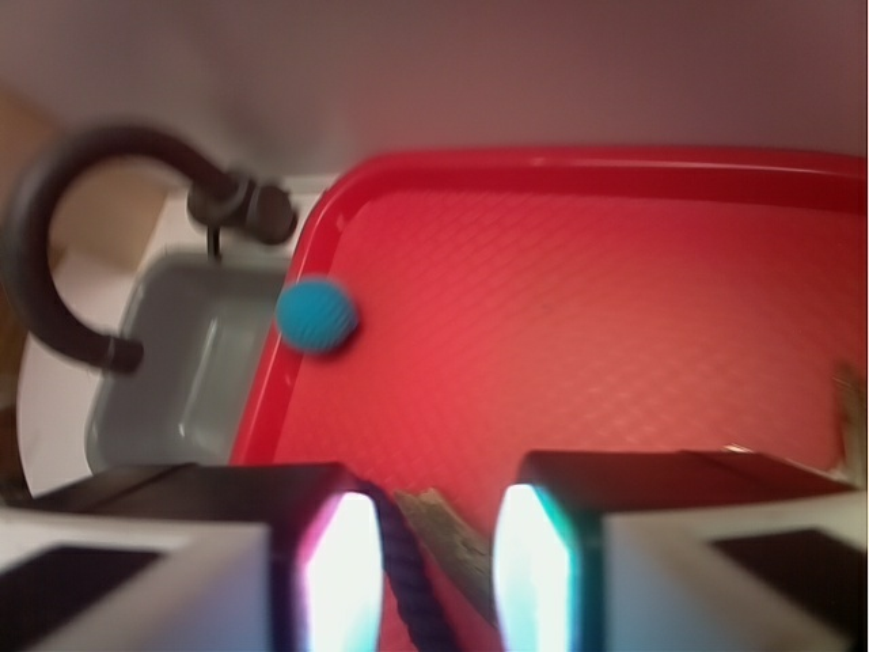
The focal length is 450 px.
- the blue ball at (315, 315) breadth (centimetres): 4.0
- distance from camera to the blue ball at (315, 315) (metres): 0.231
